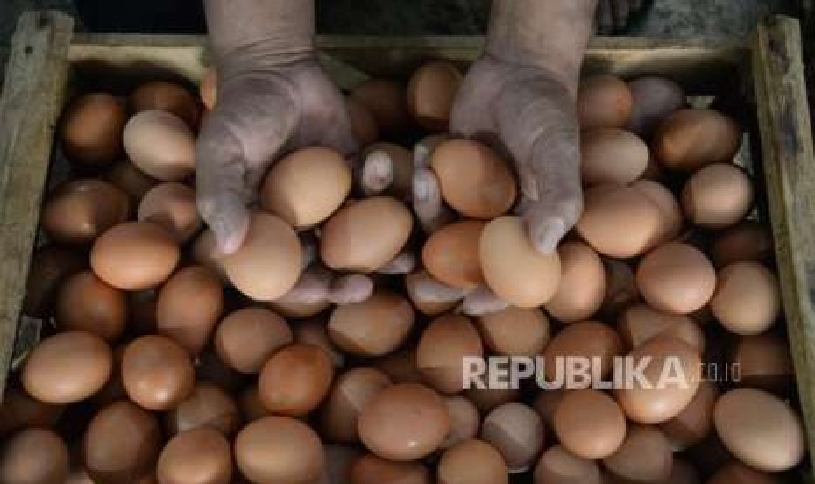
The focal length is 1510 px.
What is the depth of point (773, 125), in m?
0.959
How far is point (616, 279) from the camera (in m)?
0.954
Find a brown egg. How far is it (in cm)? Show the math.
Position in the image: (403, 423)
Opposite edges: (360, 432), (446, 414)
Span in the image = √((446 - 360)² + (432 - 414)²) = 88 px
Real span ≈ 5.0 cm
Distance from the camera = focal length × real span / span in the image = 1510 × 5.0 / 88 = 85.8 cm
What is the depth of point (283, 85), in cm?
96.9
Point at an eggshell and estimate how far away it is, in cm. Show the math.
Position in the image: (368, 228)
Opposite edges: (321, 255), (409, 213)
Span in the image = √((409 - 321)² + (255 - 213)²) = 98 px
Real span ≈ 5.9 cm
Distance from the camera = focal length × real span / span in the image = 1510 × 5.9 / 98 = 90.9 cm
